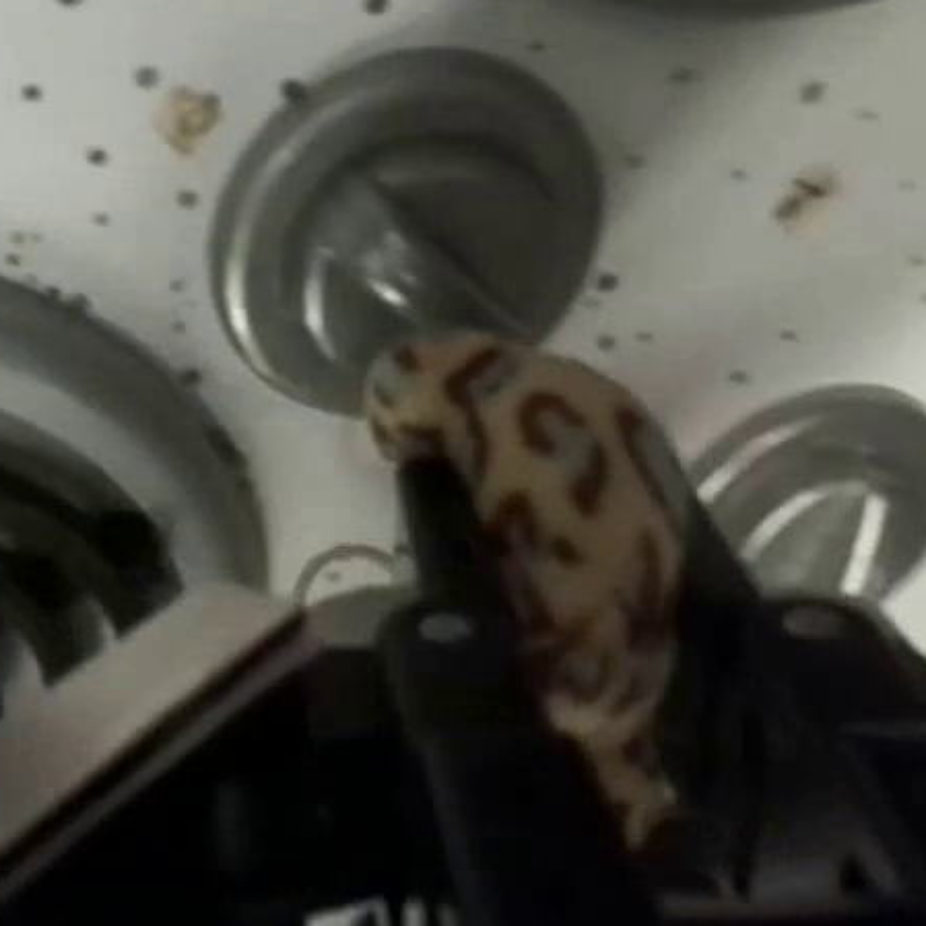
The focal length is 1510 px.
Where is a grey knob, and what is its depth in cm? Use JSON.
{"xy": [407, 223], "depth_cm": 19.5}
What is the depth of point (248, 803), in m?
0.114
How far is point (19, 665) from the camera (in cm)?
21.5
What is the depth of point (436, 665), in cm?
11.7
